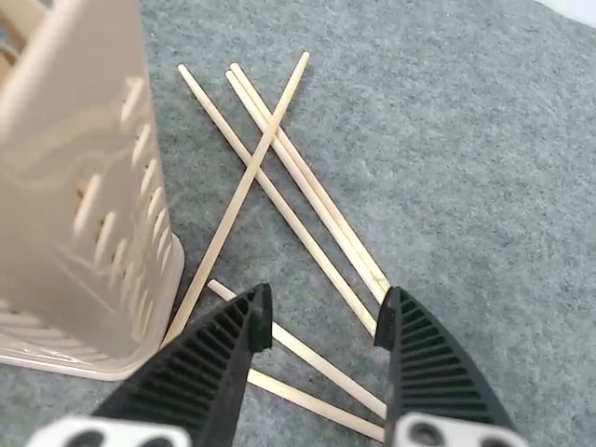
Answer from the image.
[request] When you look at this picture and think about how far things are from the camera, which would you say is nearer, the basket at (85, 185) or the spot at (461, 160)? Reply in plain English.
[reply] Between the spot at (461, 160) and the basket at (85, 185), the nearer to the camera turns out to be the basket at (85, 185).
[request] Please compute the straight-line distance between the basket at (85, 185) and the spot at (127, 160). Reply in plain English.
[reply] The segment joining the basket at (85, 185) and the spot at (127, 160) has a length of 0.020m.
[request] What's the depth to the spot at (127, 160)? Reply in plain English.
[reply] Relative to the camera, the spot at (127, 160) sits at a depth of 0.104m.
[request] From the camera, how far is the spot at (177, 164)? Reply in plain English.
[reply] The spot at (177, 164) lies at roughly 0.239m from the camera.
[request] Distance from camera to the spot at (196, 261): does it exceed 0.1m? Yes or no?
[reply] Yes
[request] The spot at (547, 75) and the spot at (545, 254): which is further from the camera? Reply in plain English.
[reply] Depth comparison of the spot at (547, 75) and the spot at (545, 254): the farther is the spot at (547, 75).
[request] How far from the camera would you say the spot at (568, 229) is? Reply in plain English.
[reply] Measured from the camera, the spot at (568, 229) is 0.264m away.
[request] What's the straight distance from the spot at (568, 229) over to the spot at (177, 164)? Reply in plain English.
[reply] Taking depth into account, the spot at (568, 229) and the spot at (177, 164) are 0.242m apart.
